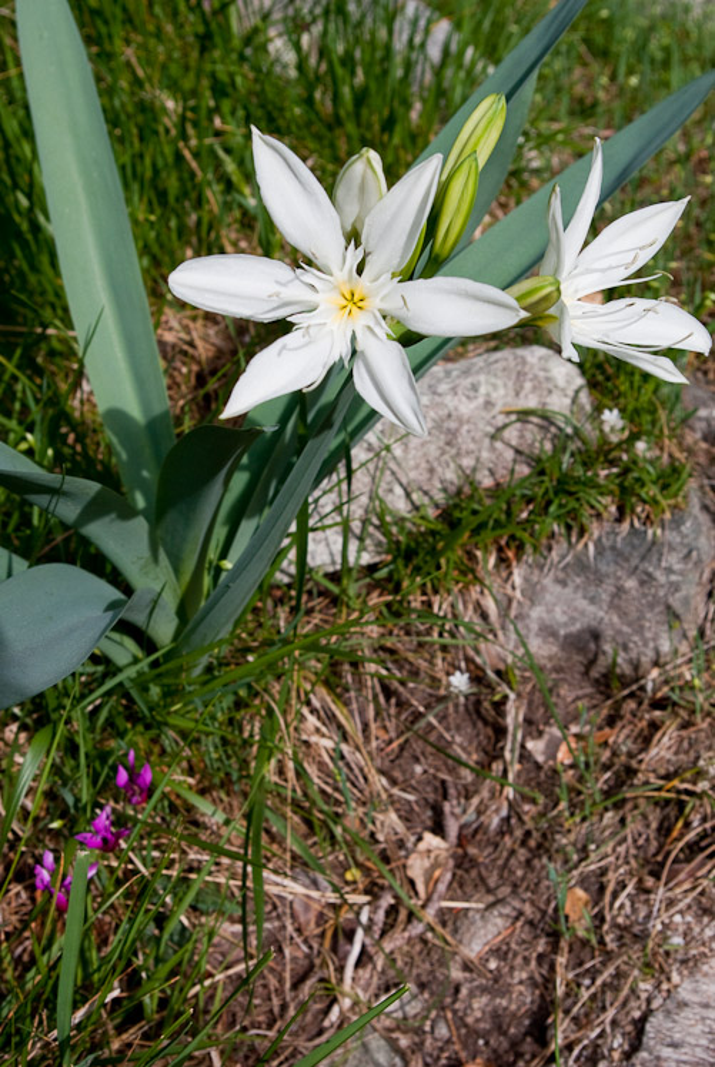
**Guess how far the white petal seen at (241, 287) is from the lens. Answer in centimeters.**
41.9 cm.

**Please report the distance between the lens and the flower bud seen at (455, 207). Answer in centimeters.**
43.0 cm.

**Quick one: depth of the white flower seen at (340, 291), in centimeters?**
43.3 cm.

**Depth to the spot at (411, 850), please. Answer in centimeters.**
63.0 cm.

